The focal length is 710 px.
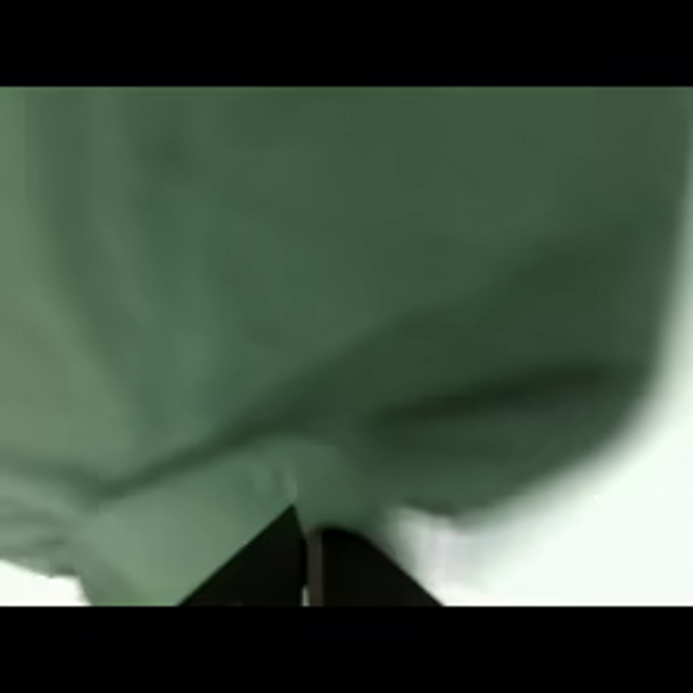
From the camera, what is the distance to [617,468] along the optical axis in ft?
0.54

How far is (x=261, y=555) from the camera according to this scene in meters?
0.15

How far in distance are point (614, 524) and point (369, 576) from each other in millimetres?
62

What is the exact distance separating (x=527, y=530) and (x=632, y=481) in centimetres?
3.1

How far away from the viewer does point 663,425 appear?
0.15 metres

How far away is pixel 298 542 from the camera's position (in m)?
0.17

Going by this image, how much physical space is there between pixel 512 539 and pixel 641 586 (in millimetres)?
32

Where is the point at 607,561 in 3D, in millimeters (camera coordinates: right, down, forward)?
(73, 42, 168)

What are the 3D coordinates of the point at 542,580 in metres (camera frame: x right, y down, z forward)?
(0.063, 0.050, 0.183)

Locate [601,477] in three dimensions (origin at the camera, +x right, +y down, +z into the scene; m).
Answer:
(0.071, 0.022, 0.167)

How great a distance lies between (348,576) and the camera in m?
0.14

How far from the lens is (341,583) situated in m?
0.14

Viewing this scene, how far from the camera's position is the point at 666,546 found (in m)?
0.16

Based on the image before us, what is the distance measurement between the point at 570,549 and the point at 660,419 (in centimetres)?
4.1

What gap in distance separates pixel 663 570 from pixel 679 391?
1.66 inches

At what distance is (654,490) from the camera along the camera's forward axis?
15.6cm

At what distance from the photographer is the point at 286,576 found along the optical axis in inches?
5.72

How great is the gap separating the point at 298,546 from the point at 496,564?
60 mm
